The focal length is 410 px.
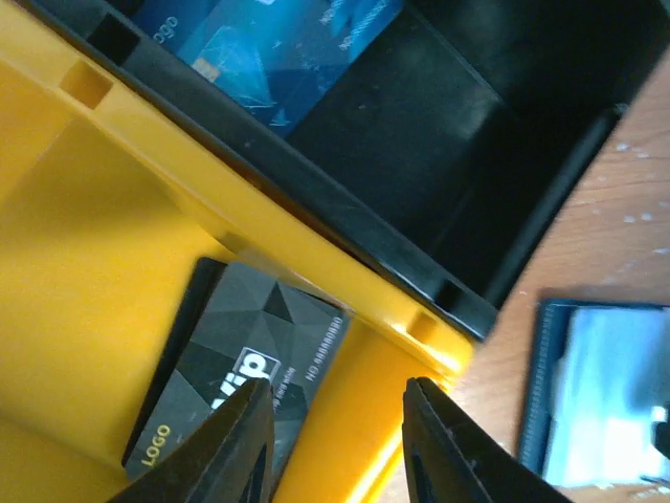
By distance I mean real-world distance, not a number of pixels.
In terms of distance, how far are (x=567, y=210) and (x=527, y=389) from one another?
0.096 meters

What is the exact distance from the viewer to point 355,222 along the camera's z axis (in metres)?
0.093

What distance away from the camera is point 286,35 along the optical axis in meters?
0.145

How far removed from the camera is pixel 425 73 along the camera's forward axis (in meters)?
0.178

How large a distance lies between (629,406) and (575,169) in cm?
15.0

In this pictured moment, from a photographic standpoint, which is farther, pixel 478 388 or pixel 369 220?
pixel 478 388

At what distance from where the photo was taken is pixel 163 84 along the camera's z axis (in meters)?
0.080

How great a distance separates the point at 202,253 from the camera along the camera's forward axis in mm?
158

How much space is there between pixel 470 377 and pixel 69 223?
18.7 centimetres

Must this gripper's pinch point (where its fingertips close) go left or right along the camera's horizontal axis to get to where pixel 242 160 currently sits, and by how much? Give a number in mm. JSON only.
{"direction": "left", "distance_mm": 20}

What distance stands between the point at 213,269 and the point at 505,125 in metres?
0.148

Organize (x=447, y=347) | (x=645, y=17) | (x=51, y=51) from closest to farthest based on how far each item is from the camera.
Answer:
1. (x=51, y=51)
2. (x=447, y=347)
3. (x=645, y=17)

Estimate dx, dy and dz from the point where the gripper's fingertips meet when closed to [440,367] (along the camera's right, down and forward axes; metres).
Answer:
(0.027, -0.005, 0.013)

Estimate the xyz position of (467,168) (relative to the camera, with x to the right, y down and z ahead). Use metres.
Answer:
(0.063, -0.039, 0.189)

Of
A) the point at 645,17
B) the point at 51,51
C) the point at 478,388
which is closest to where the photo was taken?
the point at 51,51

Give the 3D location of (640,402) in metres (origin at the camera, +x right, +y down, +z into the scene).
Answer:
(0.169, 0.082, 0.222)

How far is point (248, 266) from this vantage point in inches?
6.07

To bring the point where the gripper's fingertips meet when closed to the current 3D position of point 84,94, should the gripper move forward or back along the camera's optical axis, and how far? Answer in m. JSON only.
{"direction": "back", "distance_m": 0.019}

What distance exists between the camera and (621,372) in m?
0.216

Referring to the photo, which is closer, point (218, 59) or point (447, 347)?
point (447, 347)

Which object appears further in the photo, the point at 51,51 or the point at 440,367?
the point at 440,367

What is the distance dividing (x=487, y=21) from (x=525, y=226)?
82mm

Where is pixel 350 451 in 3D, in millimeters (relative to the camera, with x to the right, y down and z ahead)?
(7, 71, 146)

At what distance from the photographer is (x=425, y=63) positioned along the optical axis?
17.8 centimetres

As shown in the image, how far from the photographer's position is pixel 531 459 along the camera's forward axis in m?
0.214

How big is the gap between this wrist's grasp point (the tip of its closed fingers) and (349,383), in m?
0.067

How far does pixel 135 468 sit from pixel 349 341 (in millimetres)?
93
